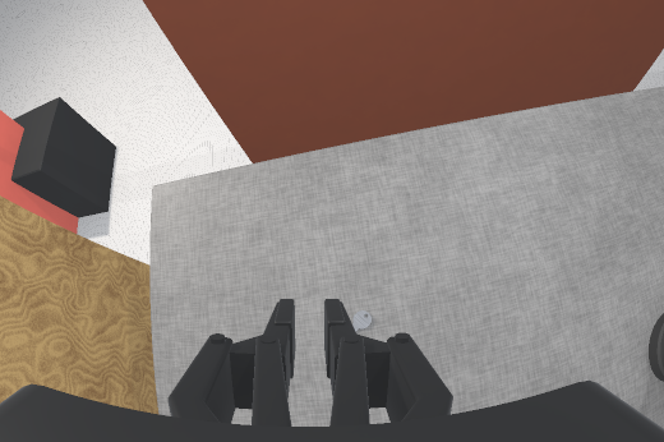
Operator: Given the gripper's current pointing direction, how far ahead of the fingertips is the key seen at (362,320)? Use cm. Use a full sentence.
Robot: The forward distance from the fingertips along the gripper's axis to the key seen at (362,320) is 20 cm.
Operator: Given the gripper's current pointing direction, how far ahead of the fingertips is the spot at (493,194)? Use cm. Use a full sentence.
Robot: The forward distance from the fingertips along the gripper's axis to the spot at (493,194) is 23 cm.
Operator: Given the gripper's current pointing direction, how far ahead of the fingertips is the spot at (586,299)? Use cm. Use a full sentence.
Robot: The forward distance from the fingertips along the gripper's axis to the spot at (586,299) is 16 cm.
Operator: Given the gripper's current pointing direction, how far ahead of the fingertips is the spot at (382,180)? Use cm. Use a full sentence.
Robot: The forward distance from the fingertips along the gripper's axis to the spot at (382,180) is 26 cm.
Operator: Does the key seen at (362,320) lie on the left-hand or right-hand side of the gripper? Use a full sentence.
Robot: In the photo, the key seen at (362,320) is found to the right of the gripper.
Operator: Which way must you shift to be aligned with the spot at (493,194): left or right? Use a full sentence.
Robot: Relative to my fingers, the spot at (493,194) is on my right.
